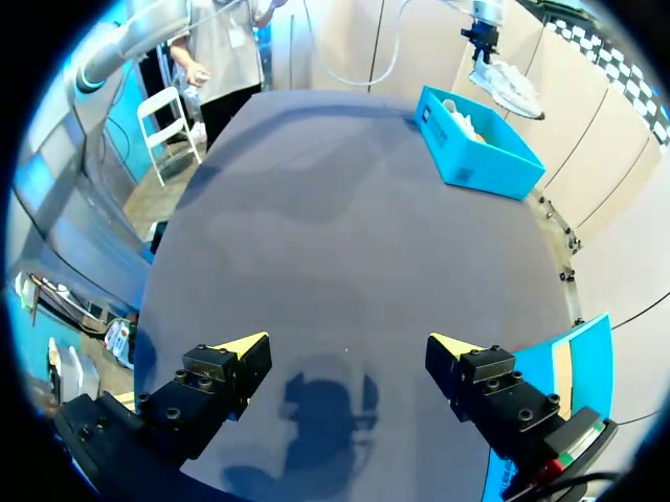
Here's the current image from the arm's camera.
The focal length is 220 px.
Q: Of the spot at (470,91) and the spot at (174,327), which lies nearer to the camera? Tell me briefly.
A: The spot at (174,327) is in front.
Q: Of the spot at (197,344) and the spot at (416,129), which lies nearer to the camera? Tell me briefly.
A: The spot at (197,344) is in front.
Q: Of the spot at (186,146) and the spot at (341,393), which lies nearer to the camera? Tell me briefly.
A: The spot at (341,393) is in front.
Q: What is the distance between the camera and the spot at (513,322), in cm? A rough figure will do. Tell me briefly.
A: Depth: 33cm.
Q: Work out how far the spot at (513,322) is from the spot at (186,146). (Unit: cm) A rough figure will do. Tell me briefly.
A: approx 278cm
